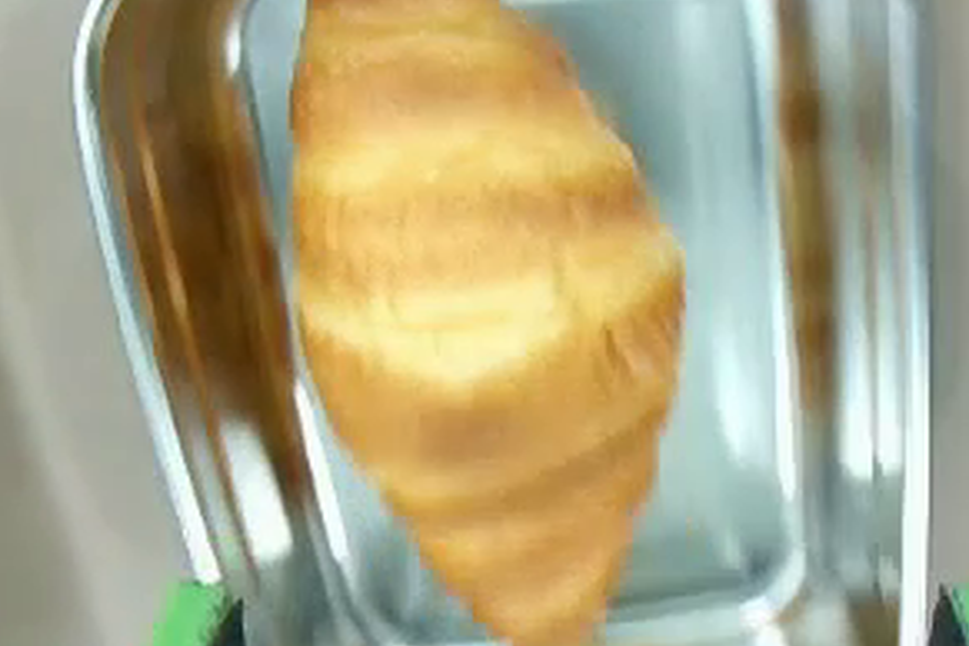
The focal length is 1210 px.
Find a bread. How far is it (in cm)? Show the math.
Position in the image: (484, 281)
Opposite edges: (294, 303), (684, 303)
Apparent size = 684 - 294 = 390 px
Actual size: about 6.7 cm
Depth = focal length * actual size / apparent size = 1210 * 6.7 / 390 = 20.8 cm
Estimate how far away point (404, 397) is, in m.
0.20
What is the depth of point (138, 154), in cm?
18.3
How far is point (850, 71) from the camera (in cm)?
19.5
